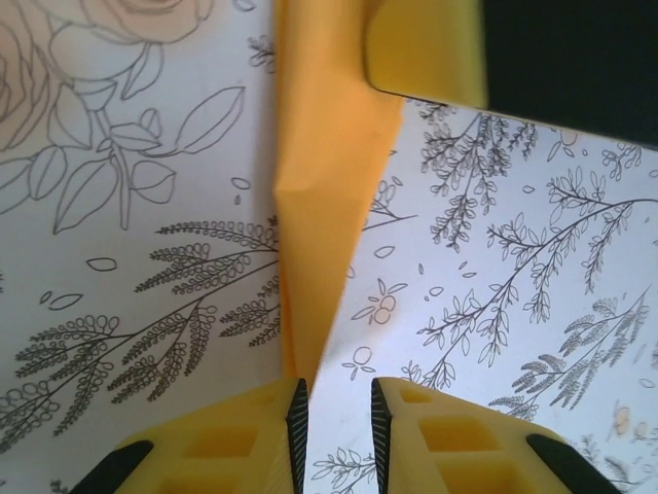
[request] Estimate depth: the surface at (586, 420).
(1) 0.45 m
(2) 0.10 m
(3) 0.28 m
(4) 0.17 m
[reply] 4
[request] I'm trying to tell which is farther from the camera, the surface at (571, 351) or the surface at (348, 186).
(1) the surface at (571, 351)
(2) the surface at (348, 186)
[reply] 1
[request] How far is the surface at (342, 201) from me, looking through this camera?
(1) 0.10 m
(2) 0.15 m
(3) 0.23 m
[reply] 1
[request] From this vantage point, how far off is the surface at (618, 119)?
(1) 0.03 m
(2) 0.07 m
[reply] 2
